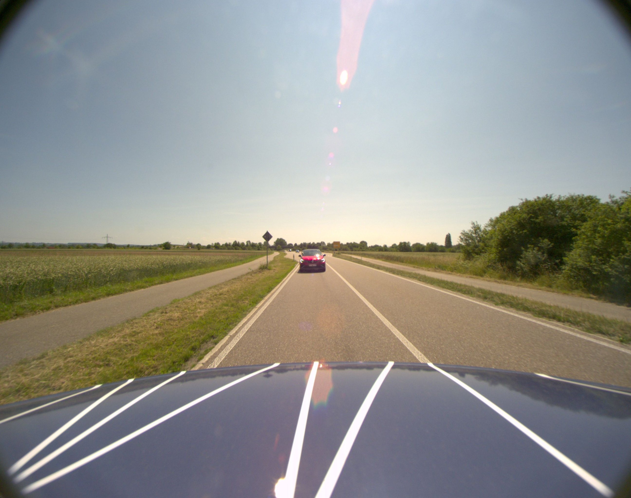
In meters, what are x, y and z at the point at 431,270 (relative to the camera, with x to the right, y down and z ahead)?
(11.02, 1.80, 21.19)

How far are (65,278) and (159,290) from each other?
3.24m

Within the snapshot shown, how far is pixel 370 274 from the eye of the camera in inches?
537

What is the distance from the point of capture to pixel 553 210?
44.6ft

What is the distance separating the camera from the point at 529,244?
13885mm

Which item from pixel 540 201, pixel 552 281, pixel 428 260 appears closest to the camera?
pixel 552 281

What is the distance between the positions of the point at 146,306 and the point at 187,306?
1684 mm

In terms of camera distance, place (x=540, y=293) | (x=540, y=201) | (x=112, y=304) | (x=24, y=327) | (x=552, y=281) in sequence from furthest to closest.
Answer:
(x=540, y=201) → (x=552, y=281) → (x=540, y=293) → (x=112, y=304) → (x=24, y=327)

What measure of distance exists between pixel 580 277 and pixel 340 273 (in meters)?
11.8

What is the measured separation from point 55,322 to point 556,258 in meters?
21.7

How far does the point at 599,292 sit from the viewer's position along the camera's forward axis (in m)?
8.97

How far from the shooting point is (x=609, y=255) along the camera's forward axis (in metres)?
8.56

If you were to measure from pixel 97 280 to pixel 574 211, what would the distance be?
25.2 metres

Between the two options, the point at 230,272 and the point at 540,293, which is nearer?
the point at 540,293

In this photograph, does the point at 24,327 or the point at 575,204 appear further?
the point at 575,204

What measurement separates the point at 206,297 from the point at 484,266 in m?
18.3

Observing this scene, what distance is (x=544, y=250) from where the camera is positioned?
42.5ft

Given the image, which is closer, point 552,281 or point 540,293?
point 540,293

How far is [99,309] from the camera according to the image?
270 inches

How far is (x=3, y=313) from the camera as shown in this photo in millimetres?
5753

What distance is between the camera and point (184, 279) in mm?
13000

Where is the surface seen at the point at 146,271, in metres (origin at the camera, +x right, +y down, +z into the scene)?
(-9.53, 1.13, 12.43)

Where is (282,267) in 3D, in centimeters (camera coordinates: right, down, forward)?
(-312, 148, 2025)
